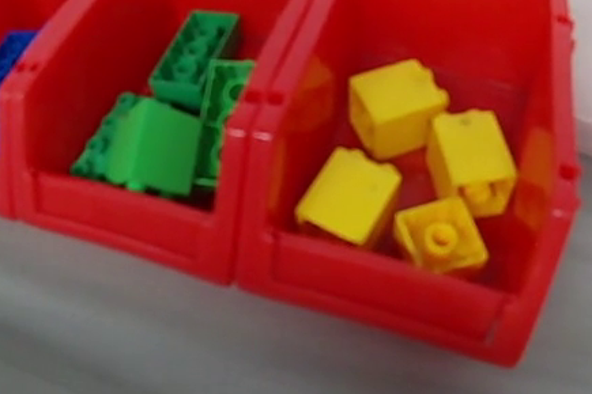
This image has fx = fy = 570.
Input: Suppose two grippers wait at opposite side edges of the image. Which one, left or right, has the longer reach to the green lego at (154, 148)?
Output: right
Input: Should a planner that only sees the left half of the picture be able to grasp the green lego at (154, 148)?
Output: yes
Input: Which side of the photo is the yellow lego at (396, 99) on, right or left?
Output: right
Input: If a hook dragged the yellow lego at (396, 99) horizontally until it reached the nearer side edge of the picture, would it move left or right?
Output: right
